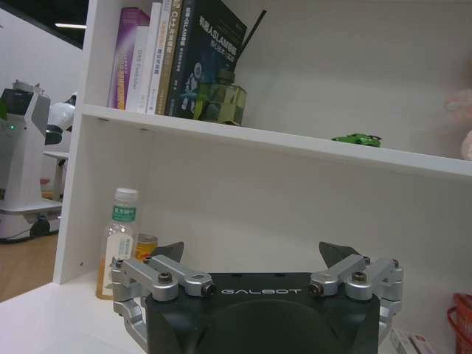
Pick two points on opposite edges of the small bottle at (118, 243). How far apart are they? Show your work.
Real size ≈ 5.6 cm
Opposite edges: (103, 242), (134, 246)
Size in the image = √((134 − 103)² + (246 − 242)²) = 31 px
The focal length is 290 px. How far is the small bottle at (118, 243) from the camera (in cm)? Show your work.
Distance from the camera = focal length × real size ÷ size in the image = 290 × 5.6 ÷ 31 = 52.4 cm
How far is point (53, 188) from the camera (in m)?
3.586
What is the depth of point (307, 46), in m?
0.636
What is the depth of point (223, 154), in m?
0.698
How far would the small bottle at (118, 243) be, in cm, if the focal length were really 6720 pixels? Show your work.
Distance from the camera = focal length × real size ÷ size in the image = 6720 × 5.6 ÷ 31 = 1213.9 cm
